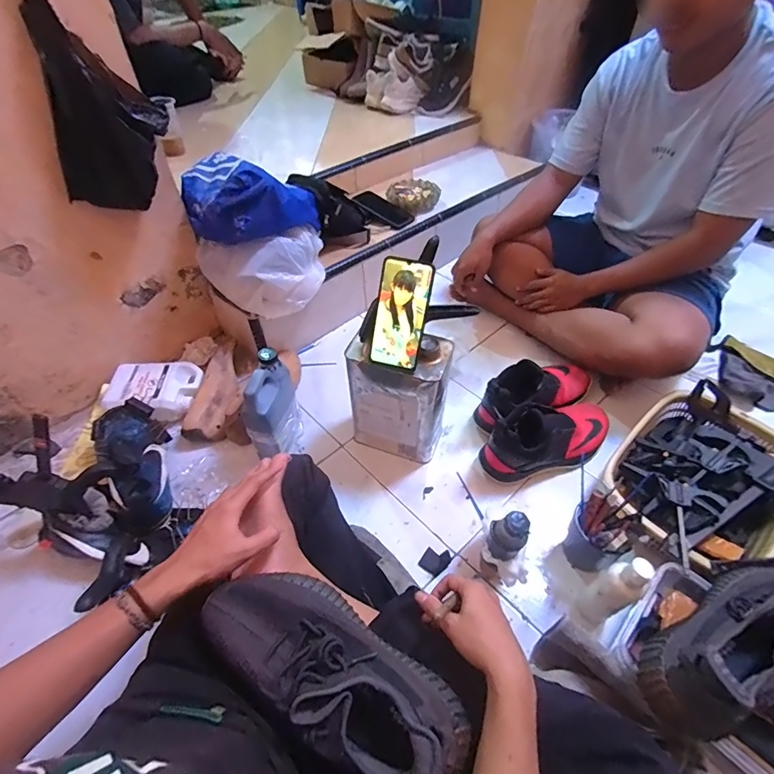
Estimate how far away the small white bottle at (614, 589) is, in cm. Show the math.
Opposite edges: (577, 616), (652, 565)
Real size across the line of sight ≈ 12.5 cm
Size in pixels = √((652 - 577)² + (616 - 565)²) = 91 px
Focal length ≈ 420 px
Depth = focal length · real size / size in pixels = 420 · 12.5 / 91 = 57.7 cm
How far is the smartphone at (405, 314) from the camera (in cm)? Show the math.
Opposite edges: (410, 259), (391, 368)
Real size across the line of sight ≈ 16.8 cm
Size in pixels = √((410 - 391)² + (368 - 259)²) = 111 px
Depth = focal length · real size / size in pixels = 420 · 16.8 / 111 = 63.6 cm
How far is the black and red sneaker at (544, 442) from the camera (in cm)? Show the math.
Opposite edges: (479, 453), (609, 422)
Real size across the line of sight ≈ 25.0 cm
Size in pixels = √((609 - 479)² + (453 - 422)²) = 134 px
Depth = focal length · real size / size in pixels = 420 · 25.0 / 134 = 78.4 cm
